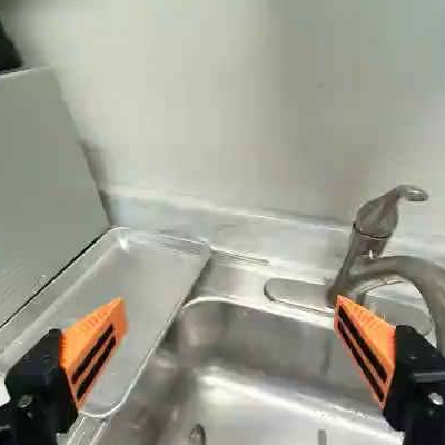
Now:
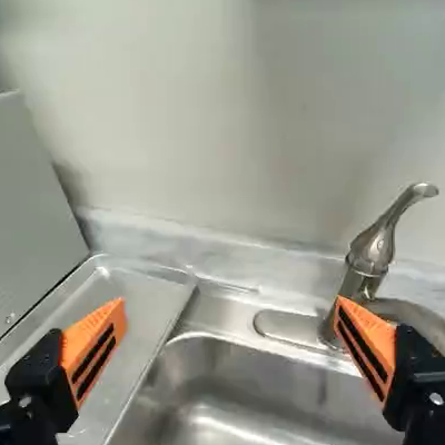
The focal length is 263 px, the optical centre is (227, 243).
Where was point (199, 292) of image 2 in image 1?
[213, 262]
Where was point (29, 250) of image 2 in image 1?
[59, 217]
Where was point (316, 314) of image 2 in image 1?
[323, 283]
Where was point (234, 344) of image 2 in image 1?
[246, 307]
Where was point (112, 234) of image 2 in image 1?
[133, 207]
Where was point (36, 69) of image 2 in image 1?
[65, 47]
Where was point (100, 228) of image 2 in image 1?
[122, 202]
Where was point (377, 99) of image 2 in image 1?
[387, 75]
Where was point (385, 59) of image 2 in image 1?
[395, 36]
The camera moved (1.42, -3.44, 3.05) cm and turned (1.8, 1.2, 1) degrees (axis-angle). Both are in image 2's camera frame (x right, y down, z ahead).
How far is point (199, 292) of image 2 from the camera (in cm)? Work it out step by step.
Match in image 1: (213, 262)
Lens distortion: small
With the camera's turn undone = (213, 262) rotated by (-1.8, -1.2, -1) degrees = (208, 271)
Parallax in y = 271 - 292 = -21 px
Pixels from centre = 271 - 243 = 28 px
Depth = (focal length * move down - pixels from centre * move ahead) / parallax = (263 * (-3.44) - 28 * 3.05) / (-21) = (-904.72 - 85.4) / (-21) = -990.12 / (-21) = 47.1 cm
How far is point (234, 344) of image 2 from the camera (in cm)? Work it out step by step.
Match in image 1: (246, 307)
Lens distortion: small
With the camera's turn undone = (246, 307) rotated by (-1.8, -1.2, -1) degrees = (242, 315)
Parallax in y = 315 - 344 = -29 px
Pixels from centre = 315 - 243 = 72 px
Depth = (focal length * move down - pixels from centre * move ahead) / parallax = (263 * (-3.44) - 72 * 3.05) / (-29) = (-904.72 - 219.6) / (-29) = -1124.32 / (-29) = 38.8 cm
